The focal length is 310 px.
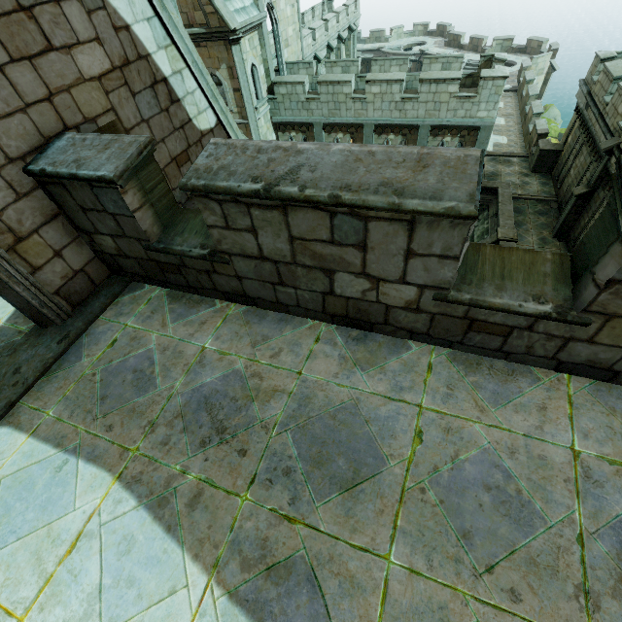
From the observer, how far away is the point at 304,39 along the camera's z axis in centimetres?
2247

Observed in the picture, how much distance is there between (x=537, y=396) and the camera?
9.30ft

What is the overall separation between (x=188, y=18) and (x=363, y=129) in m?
10.5

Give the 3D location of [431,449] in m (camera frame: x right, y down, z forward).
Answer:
(1.03, 1.18, 2.64)

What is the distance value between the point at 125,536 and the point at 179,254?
8.66 feet

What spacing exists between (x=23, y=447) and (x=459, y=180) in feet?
14.9

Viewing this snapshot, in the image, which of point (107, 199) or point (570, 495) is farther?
point (107, 199)

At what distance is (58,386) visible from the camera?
3.45 meters

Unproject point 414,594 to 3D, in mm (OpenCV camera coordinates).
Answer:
(695, 1902, 2088)

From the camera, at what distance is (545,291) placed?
255 cm

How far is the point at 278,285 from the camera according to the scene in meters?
3.39

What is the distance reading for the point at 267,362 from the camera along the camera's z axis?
11.0ft

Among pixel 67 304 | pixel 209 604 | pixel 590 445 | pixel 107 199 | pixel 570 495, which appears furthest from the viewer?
pixel 67 304

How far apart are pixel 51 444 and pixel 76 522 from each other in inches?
33.8

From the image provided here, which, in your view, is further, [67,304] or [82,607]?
[67,304]

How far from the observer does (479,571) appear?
6.97 ft

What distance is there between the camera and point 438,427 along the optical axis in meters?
2.75

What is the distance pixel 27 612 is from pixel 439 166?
4.40 m

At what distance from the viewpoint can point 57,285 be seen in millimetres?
3861

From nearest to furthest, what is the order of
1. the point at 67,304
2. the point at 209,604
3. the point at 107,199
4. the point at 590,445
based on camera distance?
the point at 209,604
the point at 590,445
the point at 107,199
the point at 67,304

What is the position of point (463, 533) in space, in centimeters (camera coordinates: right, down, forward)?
(111, 162, 227)

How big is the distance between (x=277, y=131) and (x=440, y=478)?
23.4 m

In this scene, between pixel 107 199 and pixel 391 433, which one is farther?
pixel 107 199
